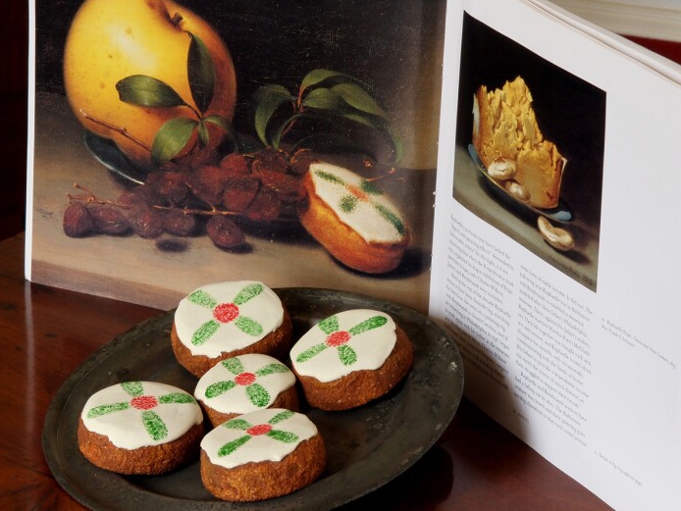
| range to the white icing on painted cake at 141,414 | 68.2cm |
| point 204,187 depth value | 80.9cm |
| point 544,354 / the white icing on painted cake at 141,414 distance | 19.6cm |
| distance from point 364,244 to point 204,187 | 9.9cm |
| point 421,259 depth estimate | 77.3cm |
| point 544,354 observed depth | 69.7cm |
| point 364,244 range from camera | 78.1cm |
